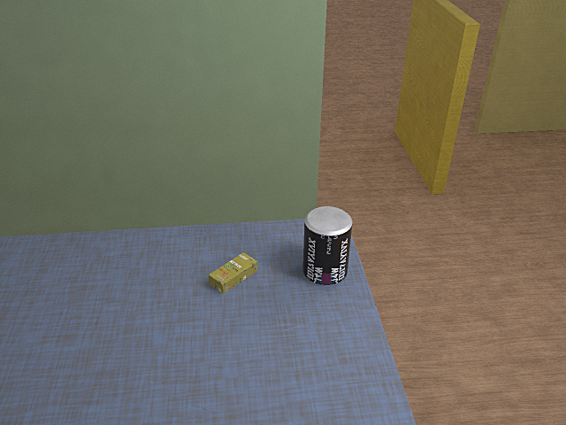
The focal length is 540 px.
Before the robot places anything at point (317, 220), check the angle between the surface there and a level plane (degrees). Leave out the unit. 0
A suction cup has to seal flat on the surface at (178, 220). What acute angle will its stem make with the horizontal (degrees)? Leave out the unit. 0
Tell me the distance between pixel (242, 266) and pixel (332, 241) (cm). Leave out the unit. 16.1
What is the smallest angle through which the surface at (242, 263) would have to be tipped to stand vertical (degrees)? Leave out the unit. 89
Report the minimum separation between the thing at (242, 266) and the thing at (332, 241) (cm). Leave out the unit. 7.5
